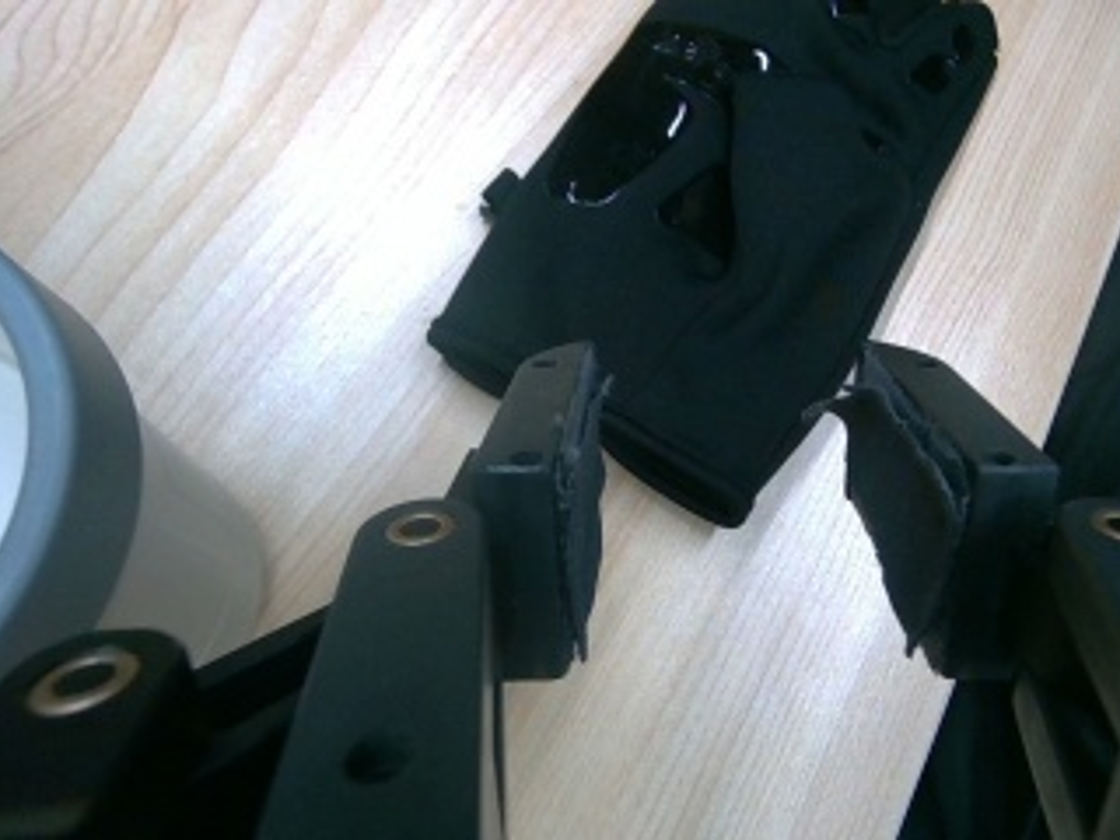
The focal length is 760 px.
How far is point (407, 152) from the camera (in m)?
0.199
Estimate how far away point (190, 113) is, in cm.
19.2
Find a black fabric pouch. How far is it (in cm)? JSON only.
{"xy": [708, 218], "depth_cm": 19.0}
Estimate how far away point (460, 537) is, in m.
0.074
